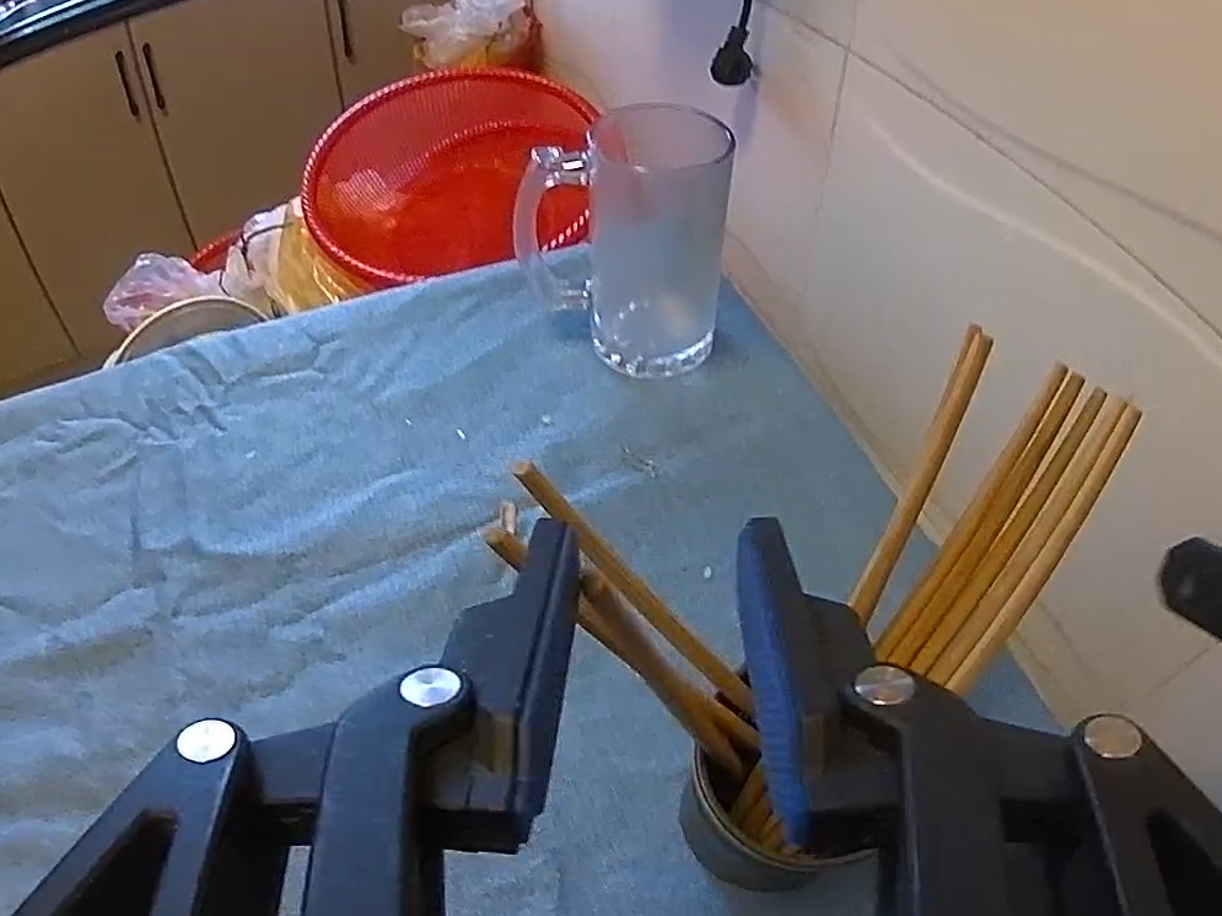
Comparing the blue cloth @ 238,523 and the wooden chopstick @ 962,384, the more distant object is the blue cloth.
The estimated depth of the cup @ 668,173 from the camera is 0.377 metres.
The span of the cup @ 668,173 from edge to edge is 0.120 metres.
